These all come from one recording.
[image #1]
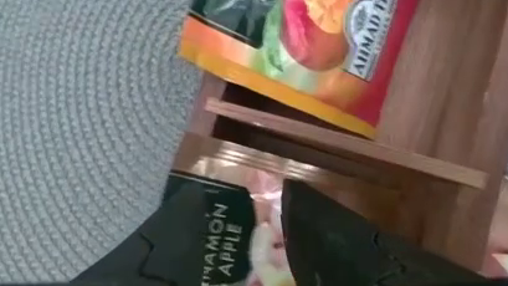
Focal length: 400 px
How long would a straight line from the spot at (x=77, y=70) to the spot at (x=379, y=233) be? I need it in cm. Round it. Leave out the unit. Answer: 18
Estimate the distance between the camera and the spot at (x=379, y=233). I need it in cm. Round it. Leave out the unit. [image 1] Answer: 8
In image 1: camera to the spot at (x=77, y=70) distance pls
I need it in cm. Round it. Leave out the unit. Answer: 20
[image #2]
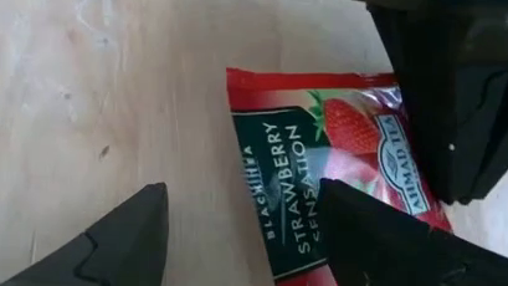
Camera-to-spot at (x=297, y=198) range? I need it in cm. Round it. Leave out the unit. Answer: 11
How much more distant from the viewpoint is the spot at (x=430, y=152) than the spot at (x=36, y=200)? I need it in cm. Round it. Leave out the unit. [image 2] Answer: 3
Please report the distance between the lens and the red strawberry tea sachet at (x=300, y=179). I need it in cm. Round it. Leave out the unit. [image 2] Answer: 11
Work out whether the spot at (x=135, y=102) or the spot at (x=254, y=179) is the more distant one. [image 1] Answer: spot at (x=135, y=102)
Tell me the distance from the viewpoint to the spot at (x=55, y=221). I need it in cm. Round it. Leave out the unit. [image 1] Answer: 19
